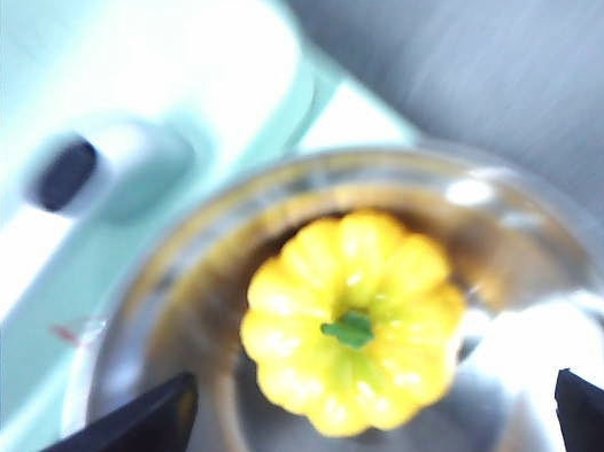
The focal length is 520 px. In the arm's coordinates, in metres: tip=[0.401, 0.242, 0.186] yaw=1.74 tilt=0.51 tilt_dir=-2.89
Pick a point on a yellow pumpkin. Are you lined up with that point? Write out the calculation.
Yellow pumpkin: at (351, 322)
Spot straight below the gripper: (383, 373)
Gap right in the image ≈ -0.010 m
Gap up in the image ≈ 0.016 m
Image right, in the arm's axes = (cos(yaw), sin(yaw)) = (cos(1.74), sin(1.74)) = (-0.168, 0.986)
Image up, in the arm's axes = (-sin(yaw), cos(yaw)) = (-0.986, -0.168)
Move = gap right × image right + gap up × image up = -0.010 × (-0.168, 0.986) + 0.016 × (-0.986, -0.168) = (-0.014, -0.013) m
Target = tip + move = (0.401, 0.242) + (-0.014, -0.013) = (0.387, 0.229) m
Distance to move = √((-0.014)² + (-0.013)²) = 0.019 m
Lined up (within 0.02 m)? 0.019 < 0.02, so yes
